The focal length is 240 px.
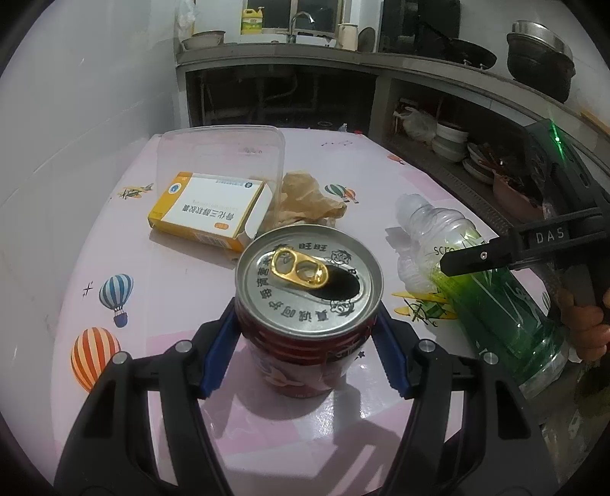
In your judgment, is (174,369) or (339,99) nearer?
(174,369)

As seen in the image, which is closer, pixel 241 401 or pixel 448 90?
pixel 241 401

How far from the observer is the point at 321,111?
1.39 m

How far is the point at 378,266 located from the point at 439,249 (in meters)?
0.11

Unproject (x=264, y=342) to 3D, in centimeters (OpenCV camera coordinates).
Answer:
(-1.7, 3.9, 8.5)

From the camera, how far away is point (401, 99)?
0.93 meters

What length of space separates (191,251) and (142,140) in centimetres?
53.9

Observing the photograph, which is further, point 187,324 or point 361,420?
point 187,324

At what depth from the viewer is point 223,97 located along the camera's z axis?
1.27 meters

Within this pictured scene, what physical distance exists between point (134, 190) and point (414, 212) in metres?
0.40

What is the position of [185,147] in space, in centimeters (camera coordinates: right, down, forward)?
(-13.7, -10.7, 22.2)

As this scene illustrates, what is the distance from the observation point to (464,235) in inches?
6.60

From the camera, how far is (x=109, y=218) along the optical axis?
9.50 inches

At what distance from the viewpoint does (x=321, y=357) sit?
8.4 cm

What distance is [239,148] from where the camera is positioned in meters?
0.22

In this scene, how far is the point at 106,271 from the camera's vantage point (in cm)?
17.8

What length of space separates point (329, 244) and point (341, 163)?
33.1 centimetres

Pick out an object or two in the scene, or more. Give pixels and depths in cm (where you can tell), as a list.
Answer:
- clear plastic container (221, 152)
- crumpled brown paper (305, 194): 22.0 cm
- red drink can (309, 290): 9.0 cm
